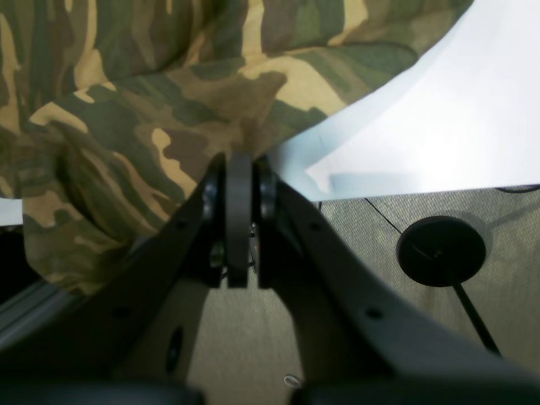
(1) what depth is the t-shirt located at <112, 140> at
No need to be exact.
Solution: approx. 17 centimetres
(2) From this vantage point, how far off is the spot at pixel <256, 356>? No need to be exact.
Solution: approx. 110 centimetres
(3) how far the t-shirt located at <112, 140> from the spot at pixel <436, 298>
No need to be exact.
Solution: approx. 97 centimetres
(4) Looking at this photo, what's the depth of the spot at pixel <404, 160>? No need to be exact.
Solution: approx. 15 centimetres
(5) How much larger is the depth of the spot at pixel <436, 298> than that of the spot at pixel <66, 225>? No need to be exact.
Solution: approx. 71 centimetres
